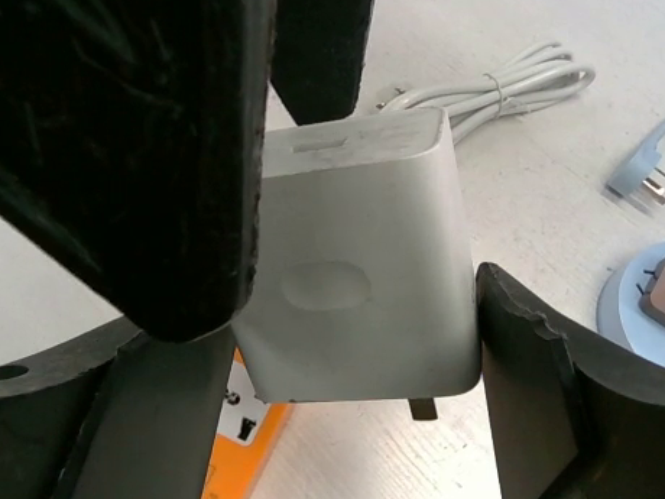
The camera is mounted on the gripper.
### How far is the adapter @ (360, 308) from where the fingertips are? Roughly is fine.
It measures 4cm.

